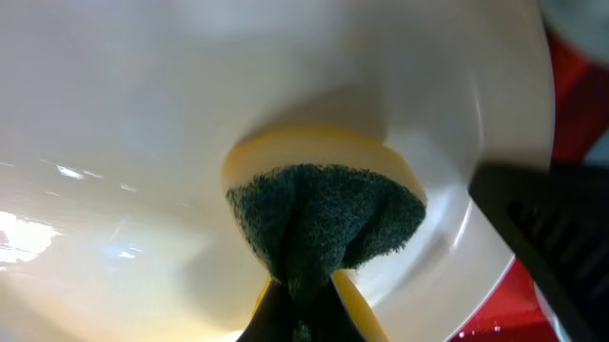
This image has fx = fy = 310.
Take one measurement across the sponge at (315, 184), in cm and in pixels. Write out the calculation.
Physical size ≈ 4.4 cm
Opposite edges: (280, 128), (364, 262)
Apparent size = √((364 - 280)² + (262 - 128)²) = 158 px
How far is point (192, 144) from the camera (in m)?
0.087
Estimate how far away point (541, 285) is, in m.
0.095
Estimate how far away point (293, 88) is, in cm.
8.7
